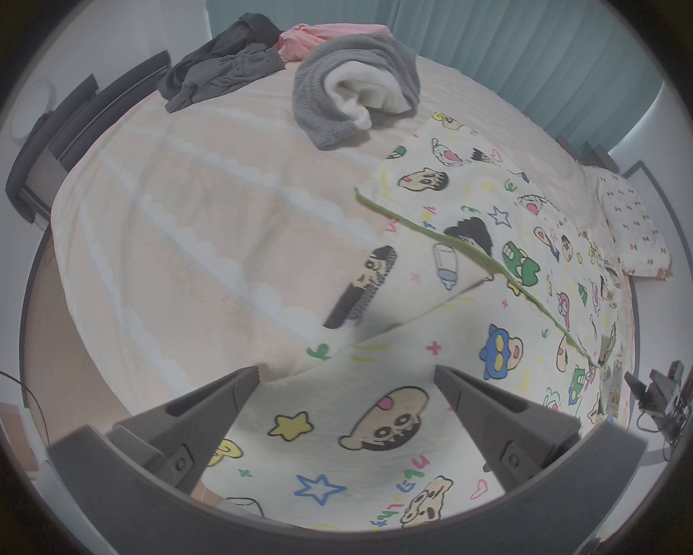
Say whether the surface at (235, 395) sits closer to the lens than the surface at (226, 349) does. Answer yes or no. Yes
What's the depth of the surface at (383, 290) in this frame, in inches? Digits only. 5
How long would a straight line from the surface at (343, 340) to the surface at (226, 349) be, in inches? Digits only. 3
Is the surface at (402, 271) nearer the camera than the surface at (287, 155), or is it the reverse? surface at (402, 271)
